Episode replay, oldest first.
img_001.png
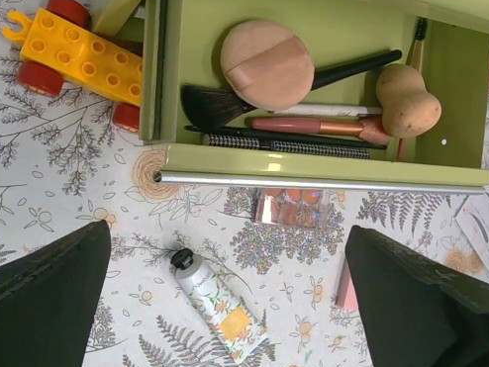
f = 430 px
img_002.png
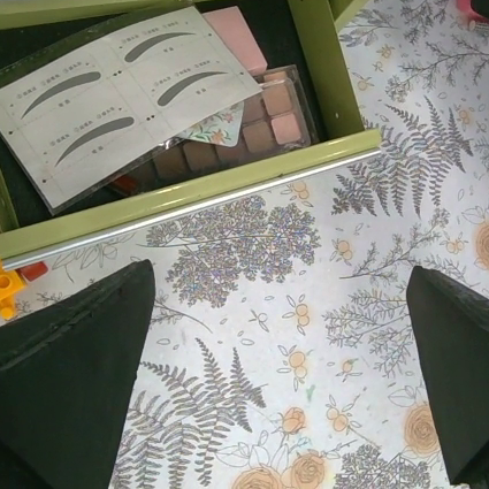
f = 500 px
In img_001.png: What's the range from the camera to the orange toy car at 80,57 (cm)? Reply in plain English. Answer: It's roughly 27.0 centimetres from the lens.
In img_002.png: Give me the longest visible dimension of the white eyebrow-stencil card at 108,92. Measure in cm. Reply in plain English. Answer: About 14.9 centimetres, I think.
